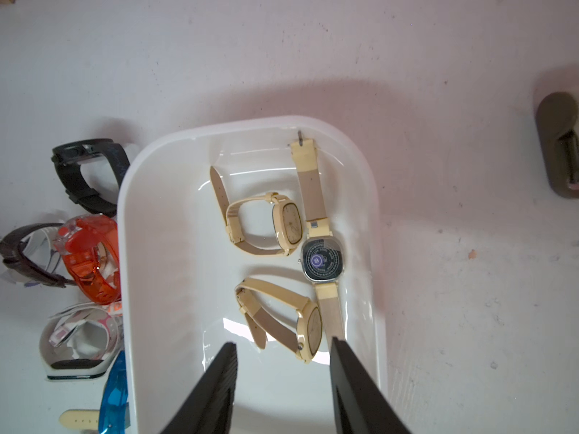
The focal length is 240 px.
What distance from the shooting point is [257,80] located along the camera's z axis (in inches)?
8.19

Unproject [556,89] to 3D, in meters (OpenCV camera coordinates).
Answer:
(0.184, -0.082, 0.169)

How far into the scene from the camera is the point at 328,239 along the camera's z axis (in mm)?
188

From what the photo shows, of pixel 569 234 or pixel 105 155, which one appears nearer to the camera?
pixel 569 234

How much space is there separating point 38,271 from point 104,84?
0.169 meters

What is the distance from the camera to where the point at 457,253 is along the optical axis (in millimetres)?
182

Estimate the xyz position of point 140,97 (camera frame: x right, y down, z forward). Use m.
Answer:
(-0.141, -0.106, 0.229)

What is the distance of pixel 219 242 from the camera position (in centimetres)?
21.4

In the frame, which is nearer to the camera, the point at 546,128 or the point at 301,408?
the point at 546,128

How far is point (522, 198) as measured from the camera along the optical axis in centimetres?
17.4

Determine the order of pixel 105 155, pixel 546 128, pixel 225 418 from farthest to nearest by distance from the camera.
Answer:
1. pixel 105 155
2. pixel 546 128
3. pixel 225 418

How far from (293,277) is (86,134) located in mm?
244

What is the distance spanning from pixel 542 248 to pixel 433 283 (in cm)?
7.5

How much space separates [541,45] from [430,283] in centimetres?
17.3

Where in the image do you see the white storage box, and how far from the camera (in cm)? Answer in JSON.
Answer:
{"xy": [169, 263], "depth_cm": 20.0}

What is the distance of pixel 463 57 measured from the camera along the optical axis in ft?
0.589

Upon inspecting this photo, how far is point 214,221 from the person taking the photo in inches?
8.43

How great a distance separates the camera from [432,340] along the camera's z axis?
0.612 ft
